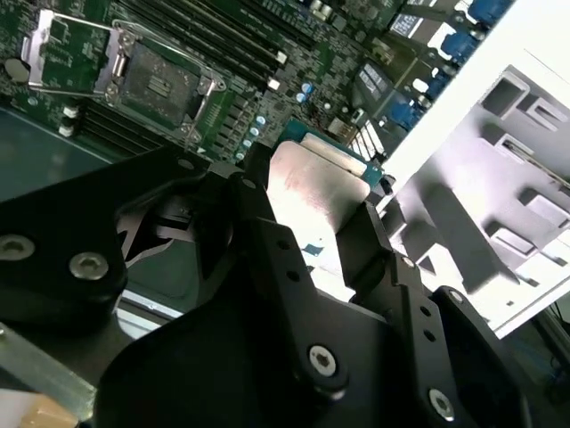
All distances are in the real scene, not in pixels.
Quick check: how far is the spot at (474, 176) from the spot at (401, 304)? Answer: about 314 millimetres
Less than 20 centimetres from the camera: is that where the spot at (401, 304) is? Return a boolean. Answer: true
